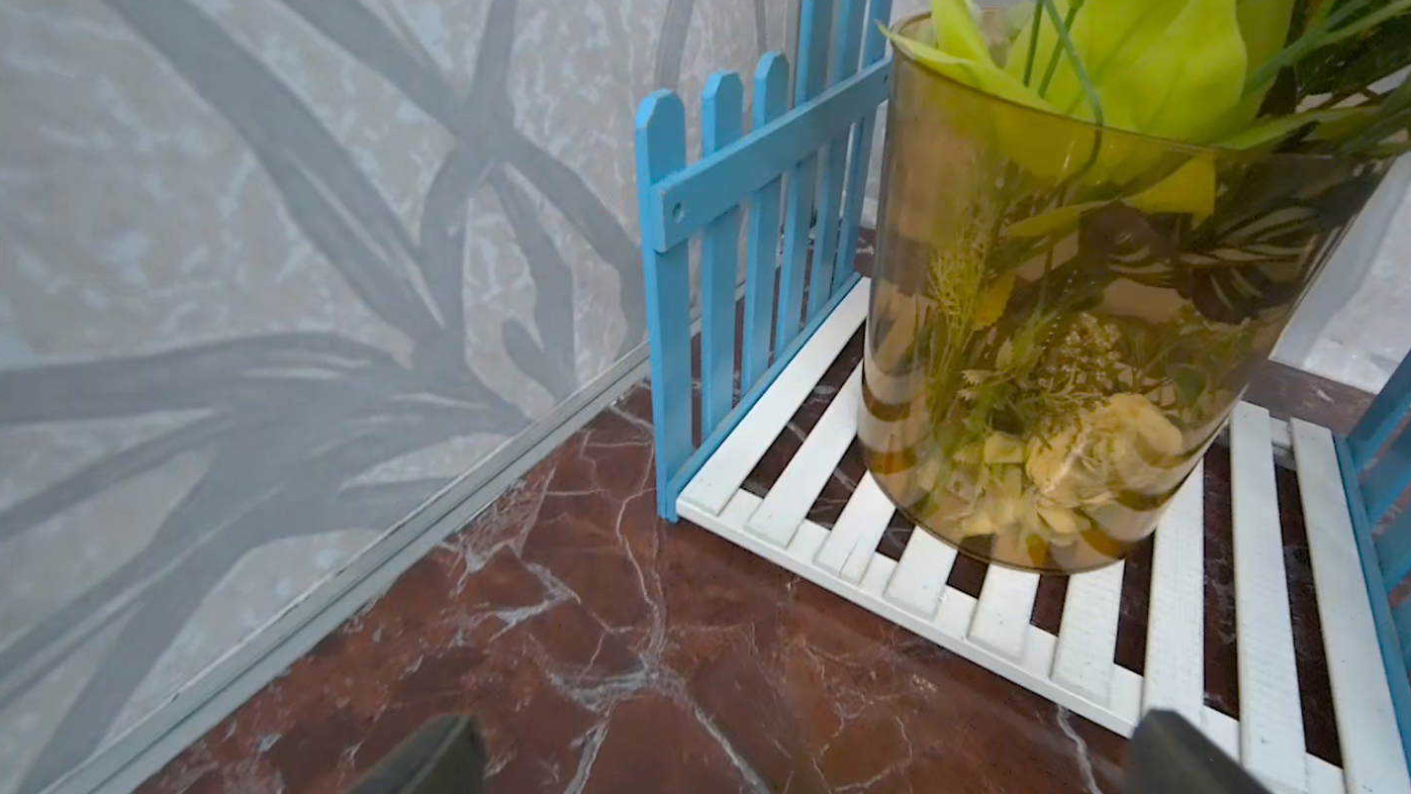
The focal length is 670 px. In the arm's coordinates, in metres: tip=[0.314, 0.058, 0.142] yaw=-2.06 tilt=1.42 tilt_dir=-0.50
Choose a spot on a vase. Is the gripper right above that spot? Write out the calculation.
Vase: pixel (1066, 316)
Going straight down, the gripper lands: below the image
Error right in the image ≈ 0.086 m
Error up in the image ≈ 0.133 m
Image right, in the arm's axes = (cos(yaw), sin(yaw)) = (cos(-2.06), sin(-2.06)) = (-0.470, -0.883)
Image up, in the arm's axes = (-sin(yaw), cos(yaw)) = (0.883, -0.470)
Move = error right × image right + error up × image up = 0.086 × (-0.470, -0.883) + 0.133 × (0.883, -0.470) = (0.077, -0.138) m
Goal = tip + move = (0.314, 0.058) + (0.077, -0.138) = (0.391, -0.080) m
Distance to move = √(0.077² + (-0.138)²) = 0.158 m
Lined up (within 0.02 m)? 0.158 ≥ 0.02, so no
